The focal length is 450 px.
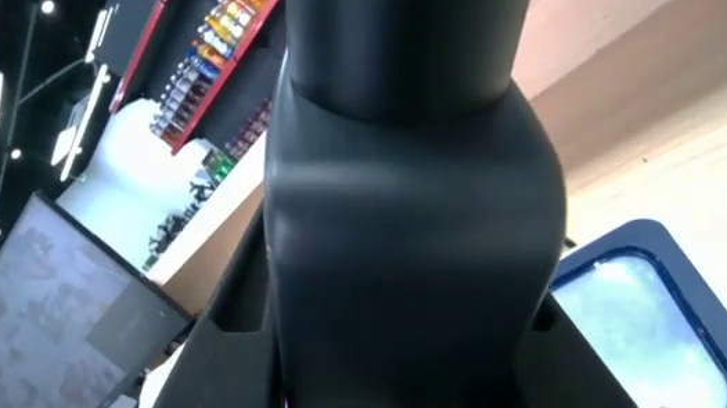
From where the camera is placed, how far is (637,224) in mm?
184

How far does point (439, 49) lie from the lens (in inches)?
2.09

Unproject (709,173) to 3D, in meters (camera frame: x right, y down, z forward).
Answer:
(0.187, -0.016, 0.257)

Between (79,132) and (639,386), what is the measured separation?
18.961 feet

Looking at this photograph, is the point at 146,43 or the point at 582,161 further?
the point at 146,43

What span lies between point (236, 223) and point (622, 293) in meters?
0.439

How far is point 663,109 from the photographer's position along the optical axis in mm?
312

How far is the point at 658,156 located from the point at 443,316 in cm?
29.0

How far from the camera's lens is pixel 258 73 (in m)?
2.176

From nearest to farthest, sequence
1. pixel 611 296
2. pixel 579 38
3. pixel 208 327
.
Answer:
1. pixel 208 327
2. pixel 611 296
3. pixel 579 38

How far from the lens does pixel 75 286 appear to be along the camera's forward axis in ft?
2.126

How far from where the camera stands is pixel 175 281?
638 mm

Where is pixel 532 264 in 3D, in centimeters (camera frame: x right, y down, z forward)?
(2.1, 0.8, 5.7)

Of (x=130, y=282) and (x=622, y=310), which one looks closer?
(x=622, y=310)

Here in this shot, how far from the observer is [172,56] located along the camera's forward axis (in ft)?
7.314

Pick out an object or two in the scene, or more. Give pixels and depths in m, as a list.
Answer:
- black cylindrical container [407, 202]: 0.054 m

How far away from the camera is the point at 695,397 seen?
0.463 feet

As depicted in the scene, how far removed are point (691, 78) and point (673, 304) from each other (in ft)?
0.719
